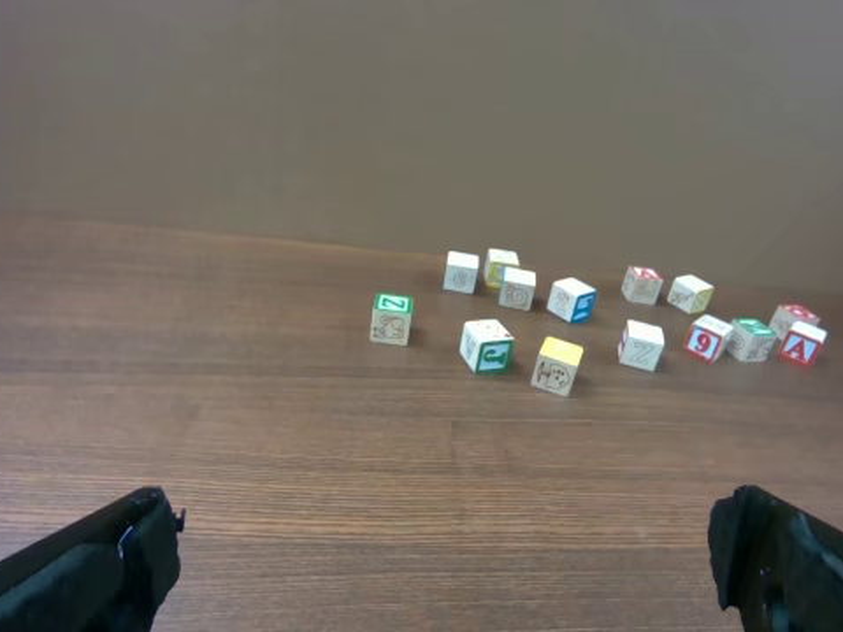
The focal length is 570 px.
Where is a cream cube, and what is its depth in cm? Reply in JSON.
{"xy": [691, 292], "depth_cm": 58.7}
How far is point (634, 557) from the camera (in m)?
0.312
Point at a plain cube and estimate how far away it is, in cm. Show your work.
Location: (640, 344)
Opposite edges: (635, 365), (647, 323)
Apparent size = sqrt((647 - 635)^2 + (365 - 323)^2) = 44 px
Physical size: about 3.7 cm
Distance from the camera = focal length * physical size / apparent size = 570 * 3.7 / 44 = 47.9 cm
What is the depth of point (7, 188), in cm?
55.2
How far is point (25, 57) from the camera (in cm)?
49.9
